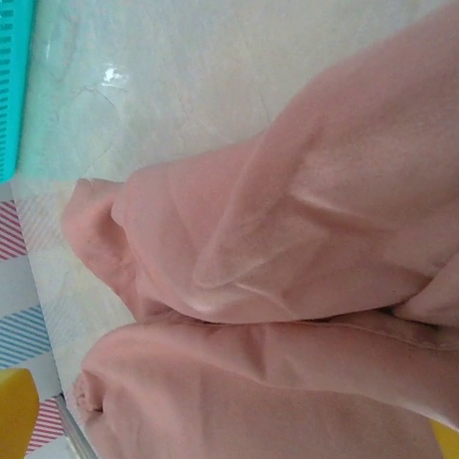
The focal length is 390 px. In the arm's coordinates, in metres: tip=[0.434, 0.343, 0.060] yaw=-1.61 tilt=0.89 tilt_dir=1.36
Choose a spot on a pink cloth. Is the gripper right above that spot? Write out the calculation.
Pink cloth: at (330, 278)
Spot straight below the gripper: (282, 358)
Error right in the picture ≈ 0.009 m
Error up in the picture ≈ 0.024 m
Picture right, in the arm's axes = (cos(yaw), sin(yaw)) = (cos(-1.61), sin(-1.61)) = (-0.039, -0.999)
Picture up, in the arm's axes = (-sin(yaw), cos(yaw)) = (0.999, -0.039)
Move = error right × picture right + error up × picture up = 0.009 × (-0.039, -0.999) + 0.024 × (0.999, -0.039) = (0.024, -0.010) m
Goal = tip + move = (0.434, 0.343) + (0.024, -0.010) = (0.458, 0.333) m
Length of the move = √(0.024² + (-0.010)²) = 0.026 m
Lined up (within 0.02 m)? 0.026 ≥ 0.02, so no
